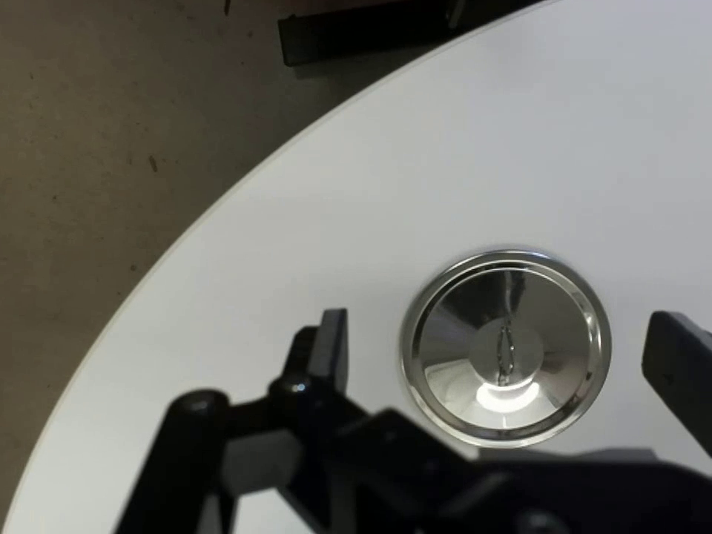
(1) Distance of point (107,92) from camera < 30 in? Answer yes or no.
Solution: no
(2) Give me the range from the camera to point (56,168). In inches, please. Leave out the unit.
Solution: 43.6
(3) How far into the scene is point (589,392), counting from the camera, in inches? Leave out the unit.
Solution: 10.5
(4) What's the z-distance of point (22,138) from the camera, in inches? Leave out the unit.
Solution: 43.3
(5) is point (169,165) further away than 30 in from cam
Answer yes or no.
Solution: yes
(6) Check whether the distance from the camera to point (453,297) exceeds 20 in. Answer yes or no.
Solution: no
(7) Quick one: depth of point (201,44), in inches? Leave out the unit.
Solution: 40.6
